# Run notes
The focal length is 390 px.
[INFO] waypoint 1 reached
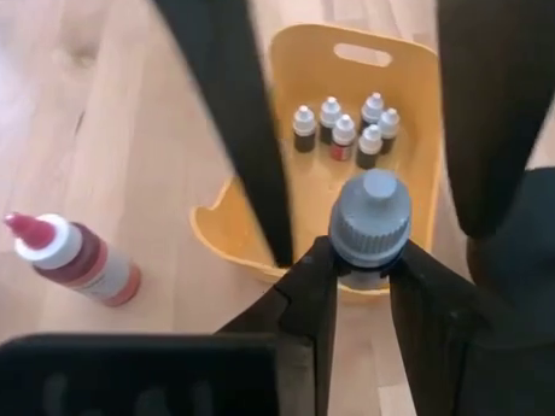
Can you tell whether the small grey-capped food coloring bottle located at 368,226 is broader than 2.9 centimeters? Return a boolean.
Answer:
false
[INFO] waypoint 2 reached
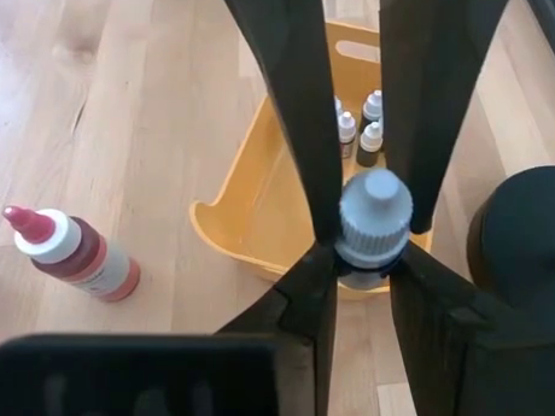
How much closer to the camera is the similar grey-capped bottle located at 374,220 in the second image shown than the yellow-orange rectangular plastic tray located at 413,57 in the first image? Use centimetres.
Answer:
22.9 centimeters
